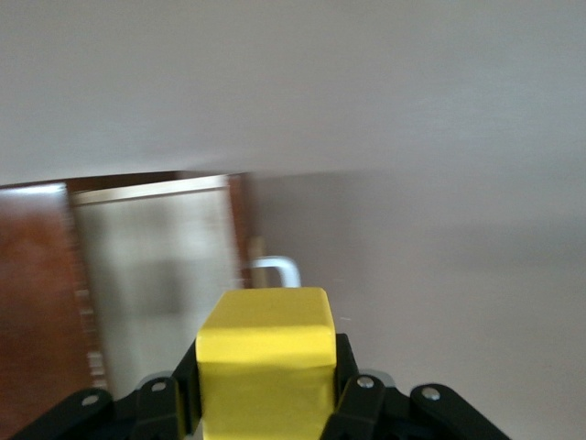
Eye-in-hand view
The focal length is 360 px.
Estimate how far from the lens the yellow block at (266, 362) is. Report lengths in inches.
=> Approximately 5.3 inches.
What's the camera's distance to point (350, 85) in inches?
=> Estimated at 17.1 inches.
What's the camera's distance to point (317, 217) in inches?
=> It's 18.3 inches away.
